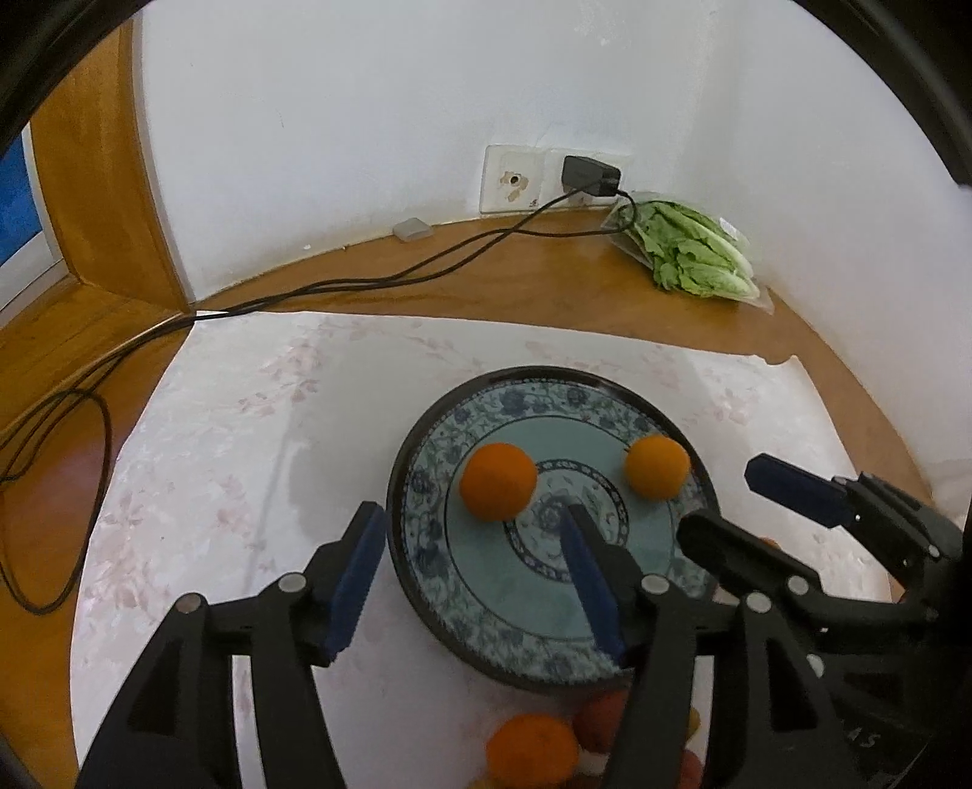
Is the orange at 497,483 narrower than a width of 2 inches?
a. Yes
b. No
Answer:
a.
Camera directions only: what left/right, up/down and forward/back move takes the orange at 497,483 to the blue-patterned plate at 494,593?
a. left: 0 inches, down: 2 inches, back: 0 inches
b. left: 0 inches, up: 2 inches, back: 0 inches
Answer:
a.
